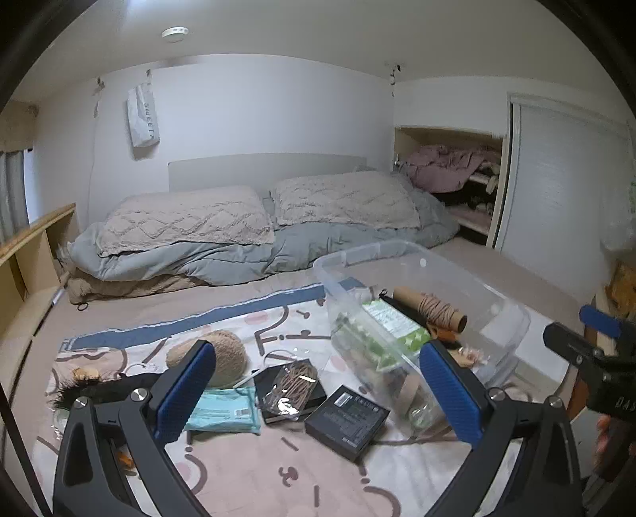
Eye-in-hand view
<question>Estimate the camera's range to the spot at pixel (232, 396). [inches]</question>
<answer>14.9 inches.</answer>
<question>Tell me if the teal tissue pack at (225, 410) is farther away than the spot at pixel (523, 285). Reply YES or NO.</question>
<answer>NO</answer>
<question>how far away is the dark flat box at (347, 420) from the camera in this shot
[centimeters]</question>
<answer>The dark flat box at (347, 420) sits about 32.5 centimeters away.</answer>
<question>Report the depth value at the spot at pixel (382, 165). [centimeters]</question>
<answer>149.7 centimeters from the camera.</answer>
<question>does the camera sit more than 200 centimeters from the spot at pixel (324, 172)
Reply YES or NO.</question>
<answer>NO</answer>
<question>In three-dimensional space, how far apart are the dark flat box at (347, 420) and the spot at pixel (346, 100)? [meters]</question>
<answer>Close to 1.521 meters.</answer>
